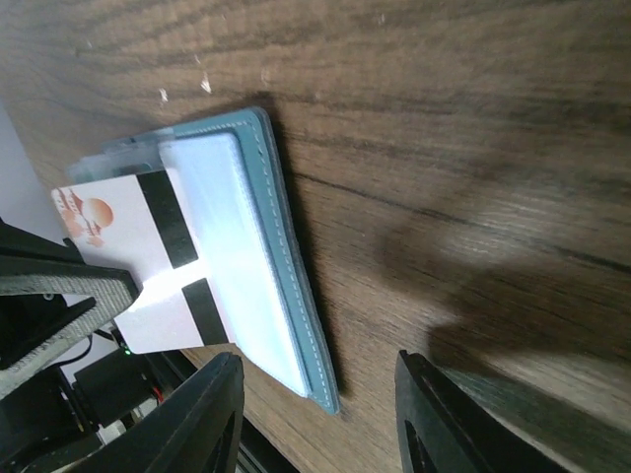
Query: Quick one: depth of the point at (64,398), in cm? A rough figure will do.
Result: ~35 cm.
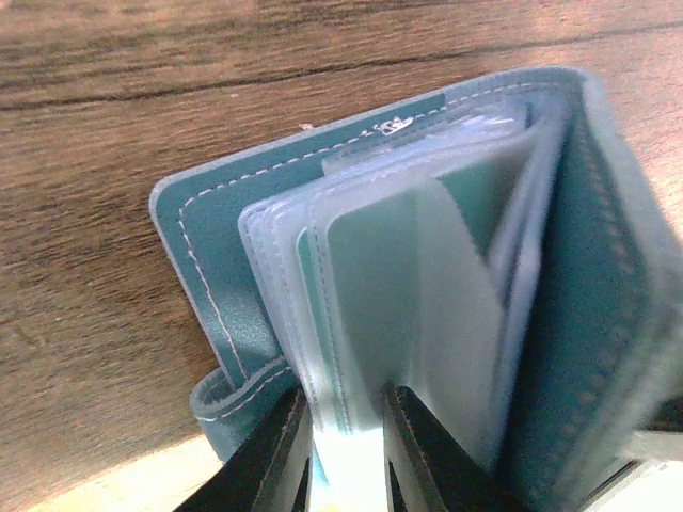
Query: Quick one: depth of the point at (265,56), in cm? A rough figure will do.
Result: ~7 cm.
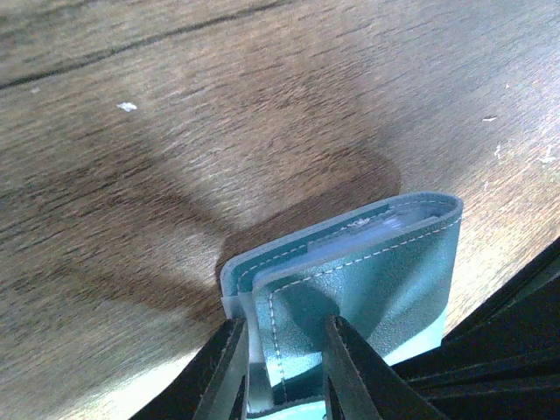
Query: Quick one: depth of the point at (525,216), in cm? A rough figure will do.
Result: ~18 cm.
